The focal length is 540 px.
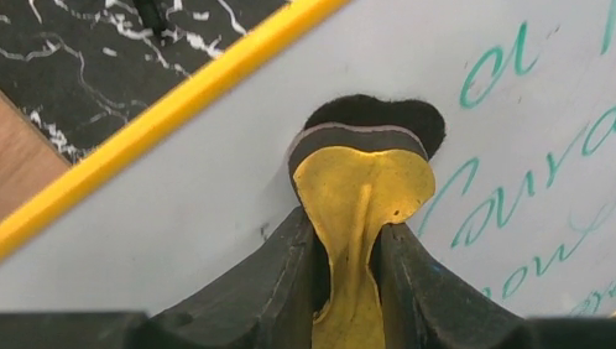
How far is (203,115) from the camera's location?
0.12 metres

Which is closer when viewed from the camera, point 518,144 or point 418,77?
point 418,77

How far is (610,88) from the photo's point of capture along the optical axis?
0.16m

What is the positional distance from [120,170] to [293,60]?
4.7 cm

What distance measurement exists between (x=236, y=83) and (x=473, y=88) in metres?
0.07

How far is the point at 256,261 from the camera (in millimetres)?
104

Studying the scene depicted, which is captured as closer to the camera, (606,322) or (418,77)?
(606,322)

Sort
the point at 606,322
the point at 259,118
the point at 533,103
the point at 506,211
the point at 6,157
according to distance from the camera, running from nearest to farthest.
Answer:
1. the point at 606,322
2. the point at 259,118
3. the point at 533,103
4. the point at 506,211
5. the point at 6,157

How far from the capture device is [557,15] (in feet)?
0.44

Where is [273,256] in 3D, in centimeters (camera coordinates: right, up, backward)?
(-0.6, -1.6, -10.7)

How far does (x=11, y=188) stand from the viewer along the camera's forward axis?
0.36 meters

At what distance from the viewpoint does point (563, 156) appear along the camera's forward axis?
0.579 ft

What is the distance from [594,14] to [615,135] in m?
0.06

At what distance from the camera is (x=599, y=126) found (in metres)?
0.17

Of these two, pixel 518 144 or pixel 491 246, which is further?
pixel 491 246

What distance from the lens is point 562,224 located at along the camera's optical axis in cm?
20.8

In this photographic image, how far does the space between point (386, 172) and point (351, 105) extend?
1.9 centimetres

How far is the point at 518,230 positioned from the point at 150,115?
0.471ft

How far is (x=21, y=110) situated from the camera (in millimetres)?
386

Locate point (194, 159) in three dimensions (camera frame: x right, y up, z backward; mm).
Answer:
(-27, 4, -131)

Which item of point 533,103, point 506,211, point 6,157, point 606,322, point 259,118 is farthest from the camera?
point 6,157

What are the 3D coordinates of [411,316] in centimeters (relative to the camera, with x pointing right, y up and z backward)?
(1.6, -2.2, -8.1)

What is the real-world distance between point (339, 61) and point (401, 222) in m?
0.04
